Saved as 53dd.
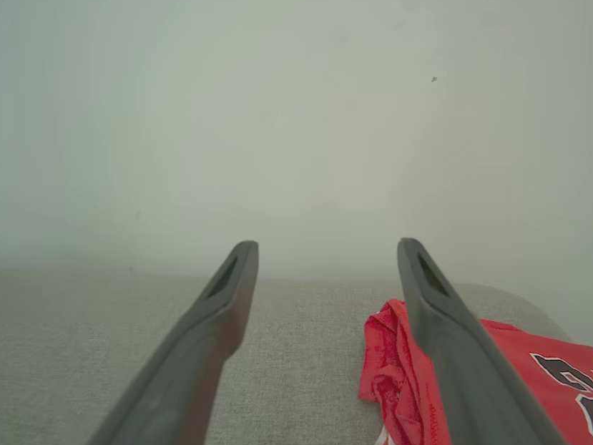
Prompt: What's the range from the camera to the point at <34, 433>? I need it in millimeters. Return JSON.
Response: {"answer_mm": 220}

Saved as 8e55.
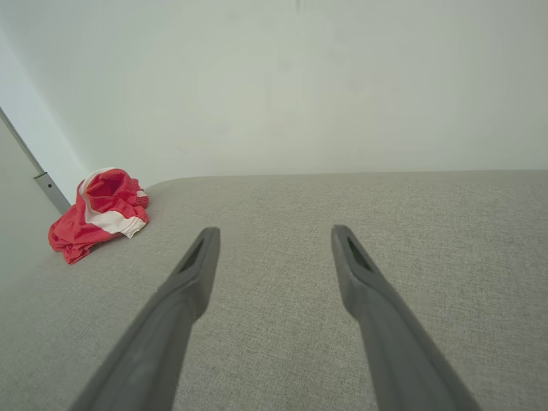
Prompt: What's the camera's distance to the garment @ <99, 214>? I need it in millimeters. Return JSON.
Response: {"answer_mm": 445}

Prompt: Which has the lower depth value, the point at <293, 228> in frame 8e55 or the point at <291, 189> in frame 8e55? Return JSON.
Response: {"answer": "point at <293, 228> in frame 8e55"}

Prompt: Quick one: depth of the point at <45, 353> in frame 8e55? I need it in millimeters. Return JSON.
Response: {"answer_mm": 265}

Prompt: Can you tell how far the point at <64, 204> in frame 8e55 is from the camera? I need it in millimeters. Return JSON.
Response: {"answer_mm": 1033}

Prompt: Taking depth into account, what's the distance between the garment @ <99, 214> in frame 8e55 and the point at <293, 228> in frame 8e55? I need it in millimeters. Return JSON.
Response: {"answer_mm": 329}

